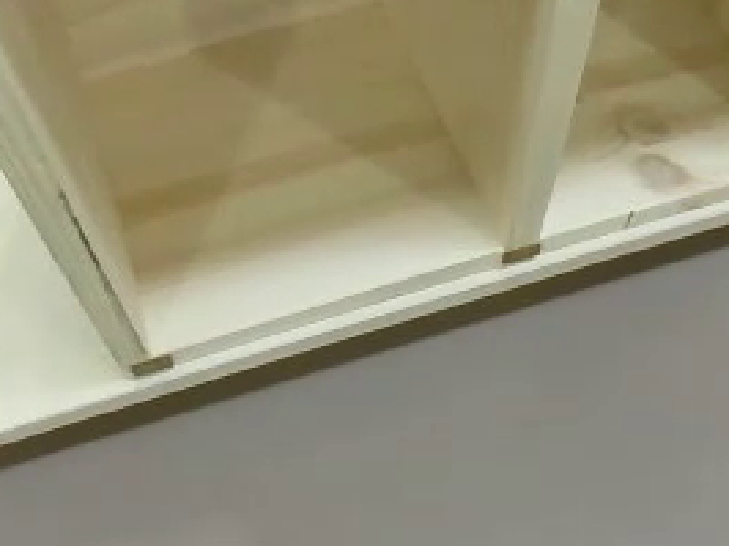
In camera coordinates, the point at (623, 478) has a depth of 504 mm.
distance from the point at (34, 325) to the point at (623, 478) is roughly 319 mm
From the lens, the point at (349, 503) is about 499 mm away.
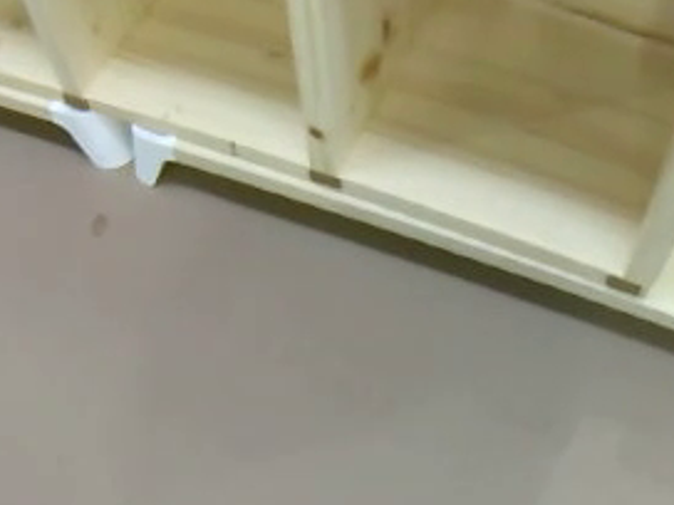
In camera coordinates, the point at (53, 159) has a depth of 652 mm.
distance from the point at (392, 320) to the point at (439, 43) is roughly 190 mm
From the lens, the point at (291, 367) is about 554 mm away.
